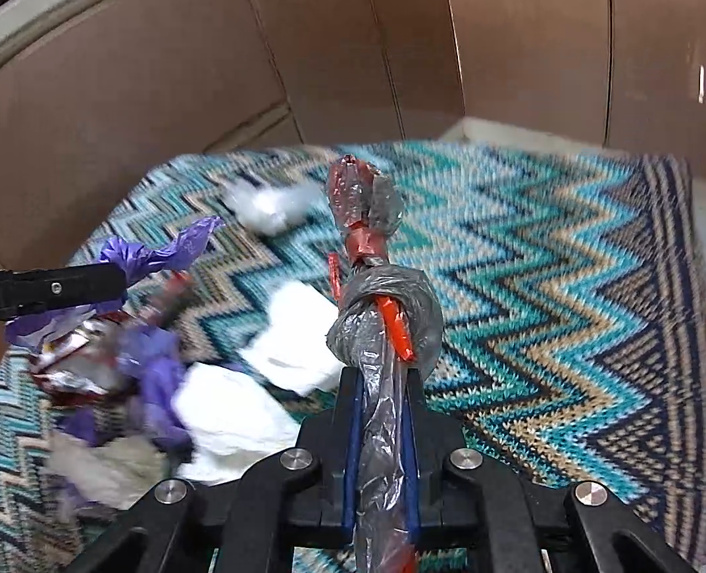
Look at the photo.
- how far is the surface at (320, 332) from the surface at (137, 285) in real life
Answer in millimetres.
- About 207 millimetres
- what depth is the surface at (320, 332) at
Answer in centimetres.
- About 21.8 centimetres
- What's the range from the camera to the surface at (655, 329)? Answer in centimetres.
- About 17.5 centimetres
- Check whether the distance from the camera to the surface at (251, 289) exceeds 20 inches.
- No
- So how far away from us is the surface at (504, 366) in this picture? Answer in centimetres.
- About 19.5 centimetres
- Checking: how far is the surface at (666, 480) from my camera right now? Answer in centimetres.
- About 12.4 centimetres
